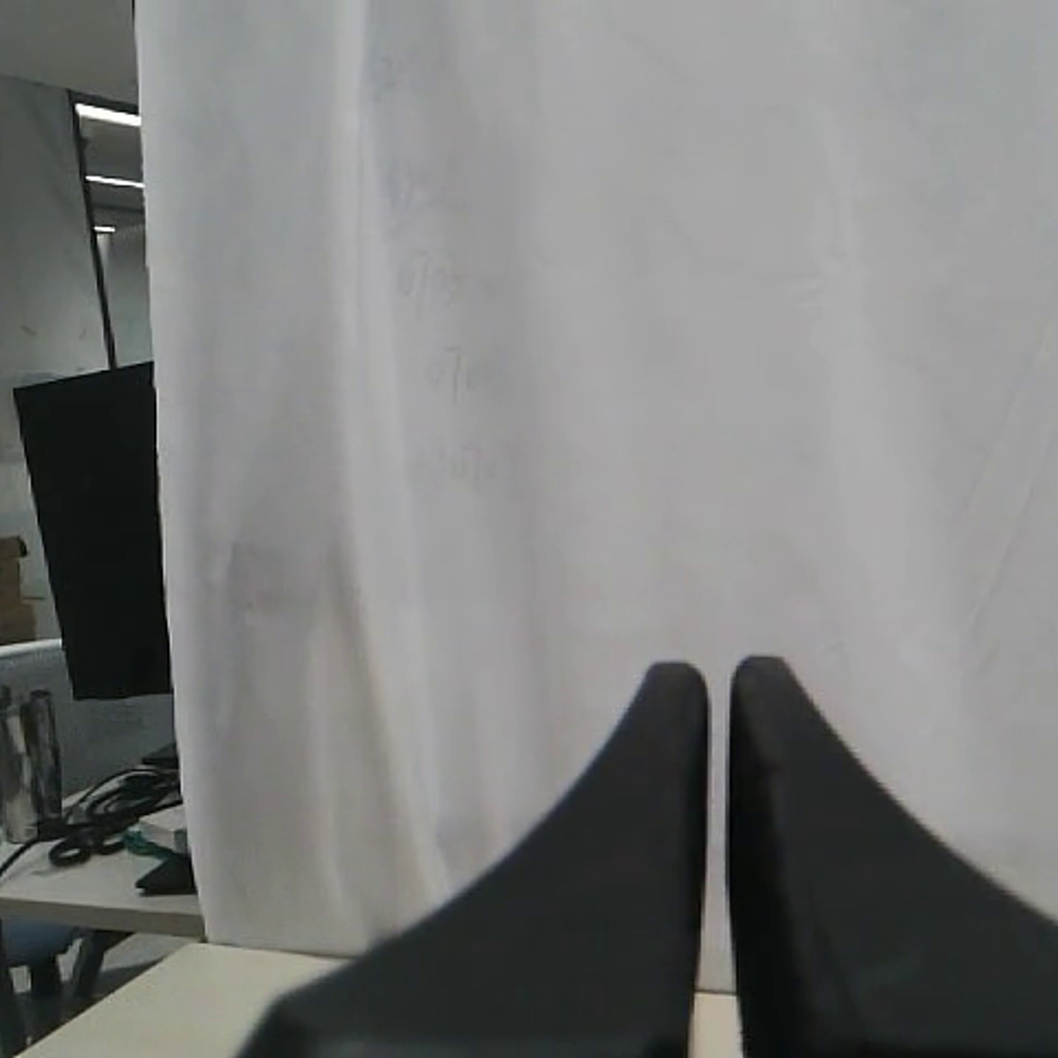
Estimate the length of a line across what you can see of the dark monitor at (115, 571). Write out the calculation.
Physical span ≈ 38.2 cm
Opposite edges: (81, 376), (138, 695)
Apparent span = √((138 - 81)² + (695 - 376)²) = 324 px
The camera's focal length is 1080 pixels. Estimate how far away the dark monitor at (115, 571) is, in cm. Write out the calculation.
Depth = focal length × physical span / apparent span = 1080 × 38.2 / 324 = 127.3 cm
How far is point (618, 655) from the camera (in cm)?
78.0
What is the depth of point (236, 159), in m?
0.845
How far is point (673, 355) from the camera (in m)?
0.739
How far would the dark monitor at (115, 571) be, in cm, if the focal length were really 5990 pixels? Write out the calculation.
Depth = focal length × physical span / apparent span = 5990 × 38.2 / 324 = 706.2 cm
